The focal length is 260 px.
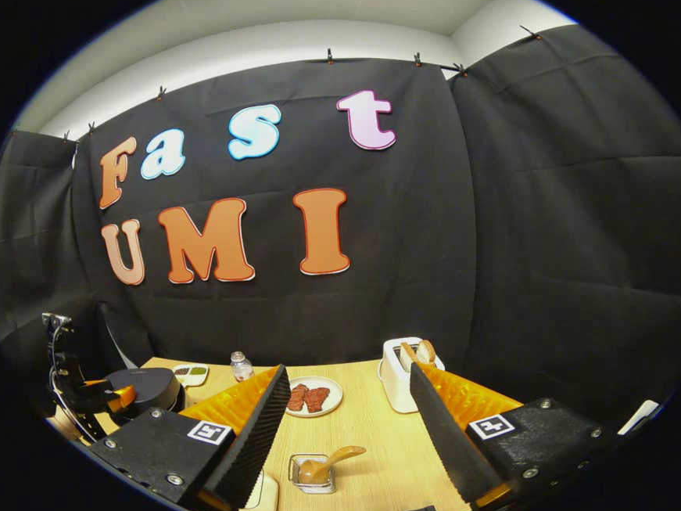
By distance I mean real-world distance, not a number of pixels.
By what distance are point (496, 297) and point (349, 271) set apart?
1.786 feet

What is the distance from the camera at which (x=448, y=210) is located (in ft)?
2.707

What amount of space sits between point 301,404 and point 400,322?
1.596ft

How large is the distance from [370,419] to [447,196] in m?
0.849

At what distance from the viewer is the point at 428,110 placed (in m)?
0.766

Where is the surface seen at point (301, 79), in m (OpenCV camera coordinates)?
(-0.156, -0.771, 0.723)

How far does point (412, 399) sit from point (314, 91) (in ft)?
3.781

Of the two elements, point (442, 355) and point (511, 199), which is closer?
point (511, 199)

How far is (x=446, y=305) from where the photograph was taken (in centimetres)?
87.6

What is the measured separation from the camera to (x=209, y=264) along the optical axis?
805 mm

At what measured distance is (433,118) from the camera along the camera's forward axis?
772 millimetres

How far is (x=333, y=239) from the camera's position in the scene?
821 millimetres

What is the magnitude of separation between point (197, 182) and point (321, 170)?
0.458m

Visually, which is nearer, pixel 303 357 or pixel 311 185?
pixel 311 185

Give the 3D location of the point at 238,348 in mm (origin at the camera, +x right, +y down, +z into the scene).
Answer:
(-408, 416, 861)

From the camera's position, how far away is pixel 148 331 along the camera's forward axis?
0.850 m

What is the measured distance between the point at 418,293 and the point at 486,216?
41.4 centimetres

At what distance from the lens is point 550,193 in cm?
50.4

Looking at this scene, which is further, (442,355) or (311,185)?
(442,355)

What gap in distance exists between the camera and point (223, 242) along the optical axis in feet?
2.607

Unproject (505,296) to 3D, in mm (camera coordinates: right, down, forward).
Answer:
(565, 158, 707)
